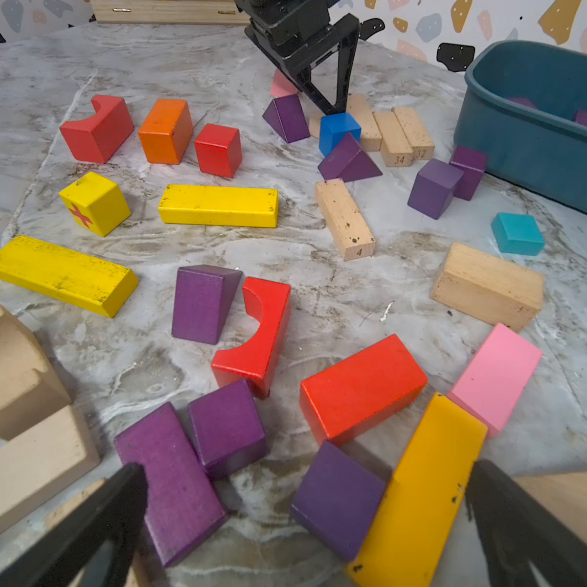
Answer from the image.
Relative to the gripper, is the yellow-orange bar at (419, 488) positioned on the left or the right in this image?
right

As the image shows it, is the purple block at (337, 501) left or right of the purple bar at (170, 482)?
right

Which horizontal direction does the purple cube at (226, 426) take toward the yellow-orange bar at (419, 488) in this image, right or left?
right

